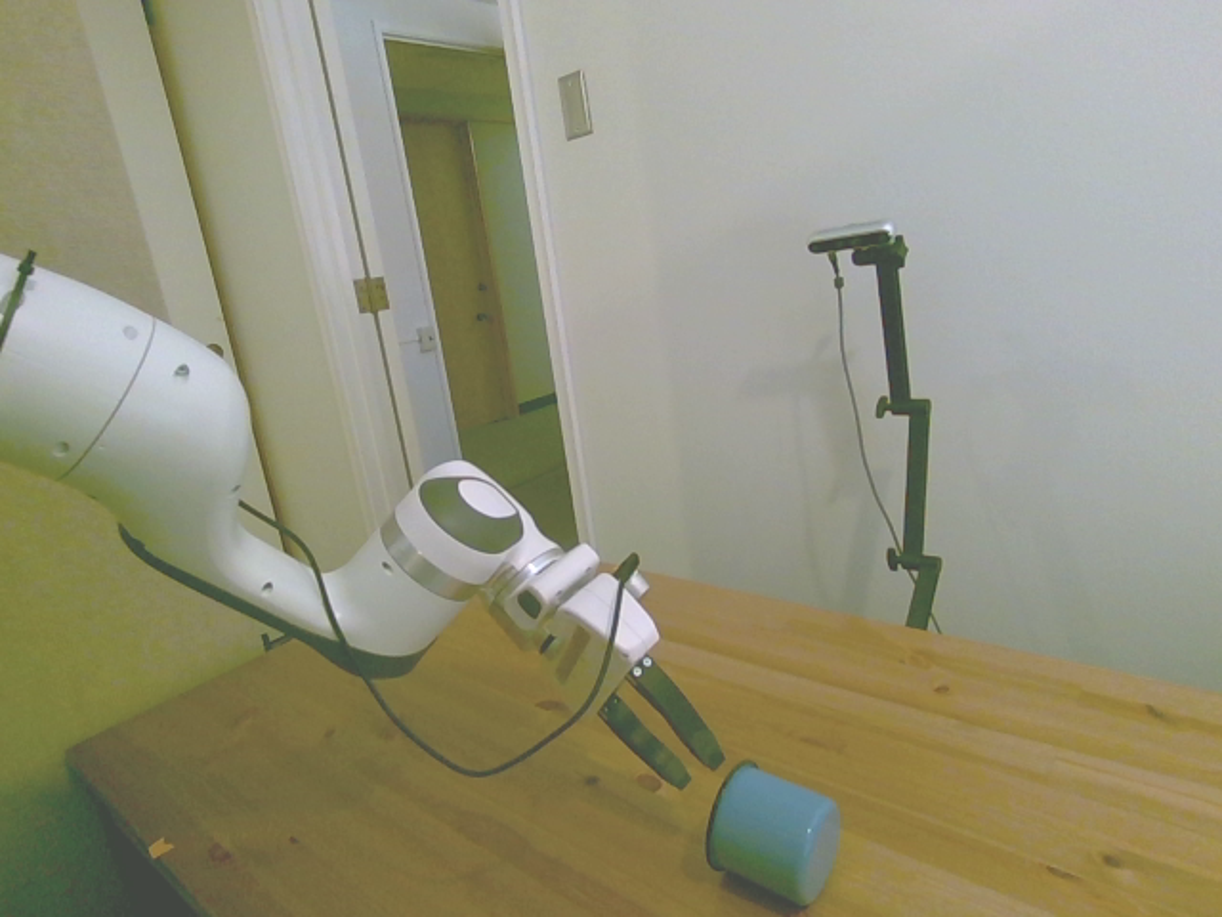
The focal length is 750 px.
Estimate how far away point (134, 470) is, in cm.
42.4
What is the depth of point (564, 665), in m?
0.683
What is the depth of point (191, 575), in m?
0.501
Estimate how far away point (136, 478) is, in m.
0.428
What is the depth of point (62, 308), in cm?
39.4
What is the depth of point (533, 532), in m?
0.674
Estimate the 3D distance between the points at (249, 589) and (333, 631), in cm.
7.5
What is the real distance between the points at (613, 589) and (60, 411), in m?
0.374
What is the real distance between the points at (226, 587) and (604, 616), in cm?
26.8
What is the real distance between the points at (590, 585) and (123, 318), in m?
0.358
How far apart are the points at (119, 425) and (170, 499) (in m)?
0.058
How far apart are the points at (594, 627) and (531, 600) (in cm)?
6.4
